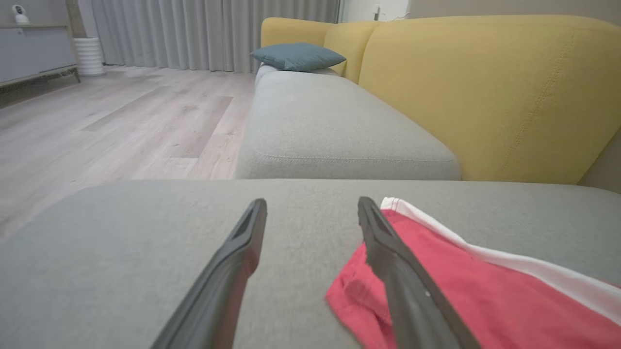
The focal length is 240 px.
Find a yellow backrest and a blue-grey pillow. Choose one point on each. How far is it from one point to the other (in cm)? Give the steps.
Yellow backrest: at (503, 81), depth ≈ 53.1 cm
Blue-grey pillow: at (301, 56), depth ≈ 145.5 cm
Offset in the image plane ≈ 75.2 cm
Depth offset = 145.5 − 53.1 = 92.4 cm
Distance = √(offset in the image plane² + depth offset²) = √(75.2² + 92.4²) = 119.1 cm
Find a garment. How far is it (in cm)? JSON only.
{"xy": [529, 304], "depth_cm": 16.7}
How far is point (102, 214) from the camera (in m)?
0.270
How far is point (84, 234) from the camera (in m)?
0.238
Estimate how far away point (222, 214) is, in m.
0.279
